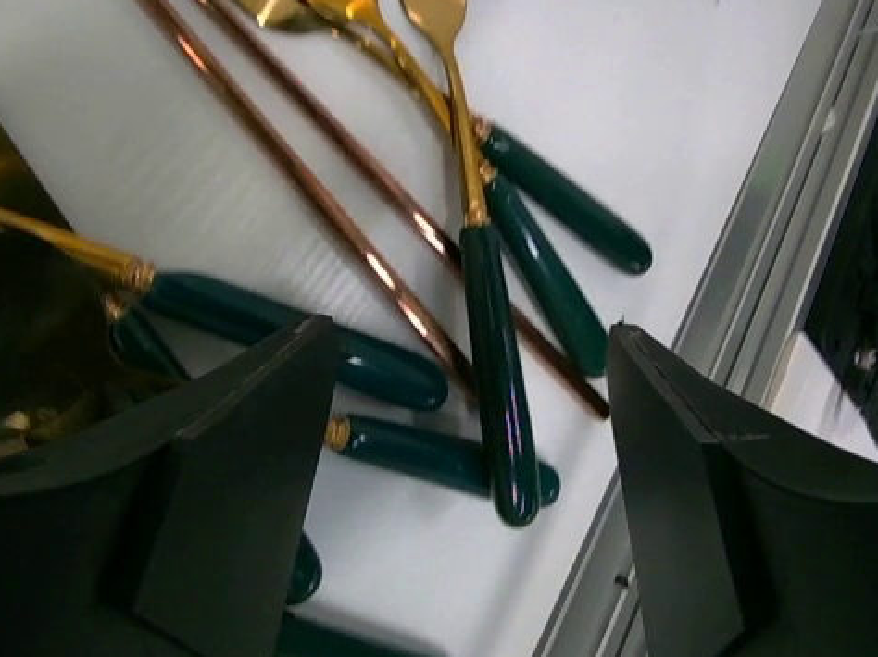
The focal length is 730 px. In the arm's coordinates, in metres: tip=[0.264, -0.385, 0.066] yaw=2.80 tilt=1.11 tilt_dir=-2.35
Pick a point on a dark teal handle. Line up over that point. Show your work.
Dark teal handle: pixel (602, 230)
Going straight down, the gripper lands at: (361, 329)
Error right in the picture ≈ 0.086 m
Error up in the picture ≈ 0.030 m
Picture right, in the arm's axes = (cos(yaw), sin(yaw)) = (cos(2.80), sin(2.80)) = (-0.942, 0.335)
Picture up, in the arm's axes = (-sin(yaw), cos(yaw)) = (-0.335, -0.942)
Move = error right * picture right + error up * picture up = 0.086 * (-0.942, 0.335) + 0.030 * (-0.335, -0.942) = (-0.091, 0.001) m
Target = tip + move = (0.264, -0.385) + (-0.091, 0.001) = (0.173, -0.384) m
Length of the move = sqrt((-0.091)^2 + 0.001^2) = 0.091 m
Lined up before moving (within 0.02 m)? 0.091 >= 0.02, so no
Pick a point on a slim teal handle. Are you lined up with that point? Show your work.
Slim teal handle: pixel (558, 295)
Going straight down, the gripper lands at: (361, 329)
Error right in the picture ≈ 0.067 m
Error up in the picture ≈ 0.010 m
Picture right, in the arm's axes = (cos(yaw), sin(yaw)) = (cos(2.80), sin(2.80)) = (-0.942, 0.335)
Picture up, in the arm's axes = (-sin(yaw), cos(yaw)) = (-0.335, -0.942)
Move = error right * picture right + error up * picture up = 0.067 * (-0.942, 0.335) + 0.010 * (-0.335, -0.942) = (-0.066, 0.013) m
Target = tip + move = (0.264, -0.385) + (-0.066, 0.013) = (0.198, -0.372) m
Length of the move = sqrt((-0.066)^2 + 0.013^2) = 0.067 m
Lined up (within 0.02 m)? 0.067 >= 0.02, so no
